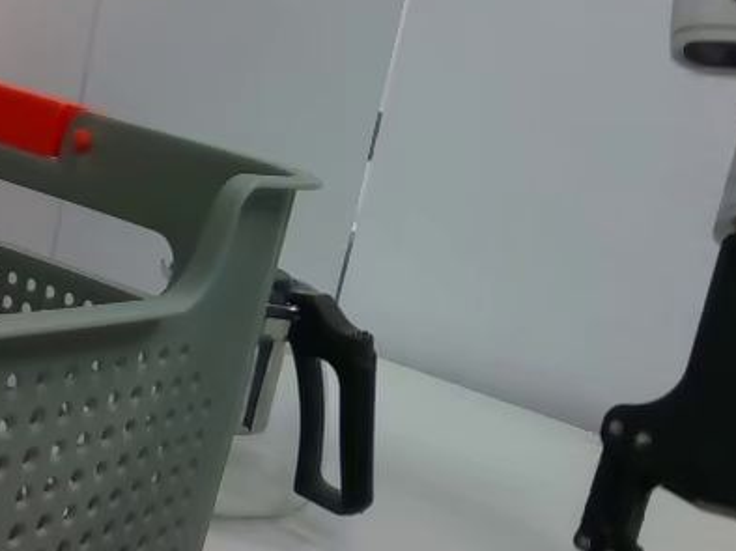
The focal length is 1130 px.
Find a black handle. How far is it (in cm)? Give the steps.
Location: (322, 337)
Endpoints: (330, 296), (338, 514)
Size in pixels = sqrt((338 - 330)^2 + (514 - 296)^2) = 218 px
Real size: about 10.9 cm
Distance from the camera = focal length * real size / size in pixels = 1130 * 10.9 / 218 = 56.5 cm
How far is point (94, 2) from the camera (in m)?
0.629
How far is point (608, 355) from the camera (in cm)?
91.3
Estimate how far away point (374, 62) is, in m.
0.934
